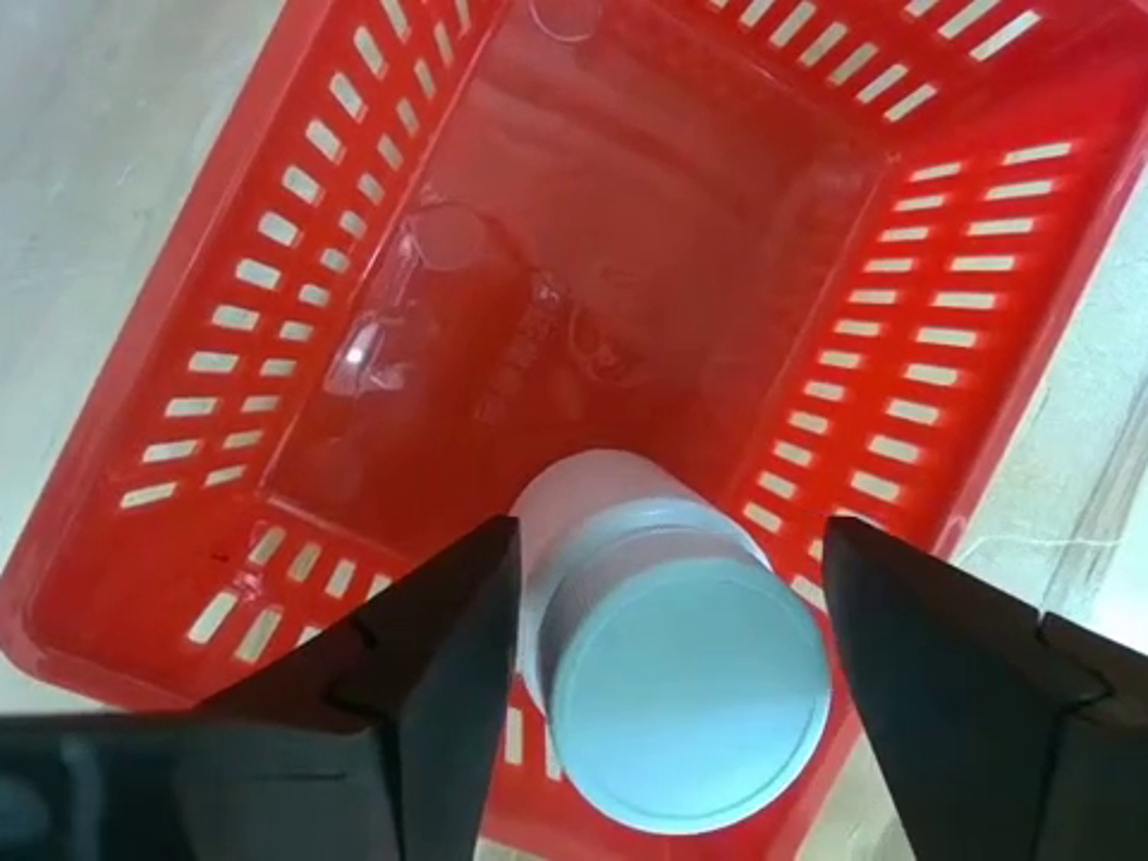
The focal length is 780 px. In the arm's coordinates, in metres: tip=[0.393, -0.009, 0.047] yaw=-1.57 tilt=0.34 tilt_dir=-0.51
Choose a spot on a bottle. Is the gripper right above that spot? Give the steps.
Bottle: at (673, 646)
Spot straight below the gripper: (690, 561)
Gap right in the image ~ -0.005 m
Gap up in the image ~ -0.009 m
Image right, in the arm's axes = (cos(yaw), sin(yaw)) = (cos(-1.57), sin(-1.57)) = (0.001, -1.000)
Image up, in the arm's axes = (-sin(yaw), cos(yaw)) = (1.000, 0.001)
Move = gap right * image right + gap up * image up = -0.005 * (0.001, -1.000) + (-0.009) * (1.000, 0.001) = (-0.009, 0.005) m
New position = tip + move = (0.393, -0.009) + (-0.009, 0.005) = (0.384, -0.004) m
Length of the move = sqrt((-0.009)**2 + 0.005**2) = 0.010 m
Lined up (within 0.02 m)? 0.010 < 0.02, so yes
